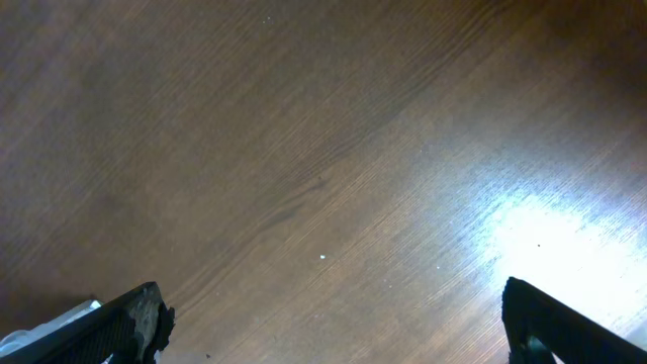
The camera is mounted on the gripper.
camera-to-point 603,342 distance: 0.060 metres
point 595,275 distance to camera: 0.373 metres
point 570,326 range from camera: 0.067 metres
d(point 243,324, point 603,342): 0.384 metres
line length point 570,326 to point 591,70: 0.399 metres
point 243,324 depth (from camera): 0.388 metres
point 76,271 depth value: 0.385 metres
point 591,70 distance to camera: 0.349 metres
